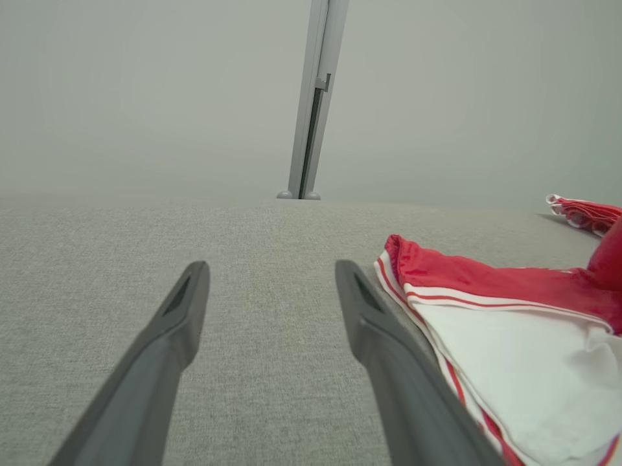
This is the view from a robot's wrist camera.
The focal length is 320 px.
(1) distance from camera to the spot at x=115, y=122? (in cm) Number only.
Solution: 62.8
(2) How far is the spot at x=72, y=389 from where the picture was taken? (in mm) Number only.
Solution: 160
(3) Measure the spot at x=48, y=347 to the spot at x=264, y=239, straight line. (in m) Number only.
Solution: 0.197
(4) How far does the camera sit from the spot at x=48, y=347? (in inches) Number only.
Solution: 7.0
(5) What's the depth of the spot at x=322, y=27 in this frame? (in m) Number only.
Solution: 0.636
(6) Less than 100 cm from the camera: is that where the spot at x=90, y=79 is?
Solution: Yes
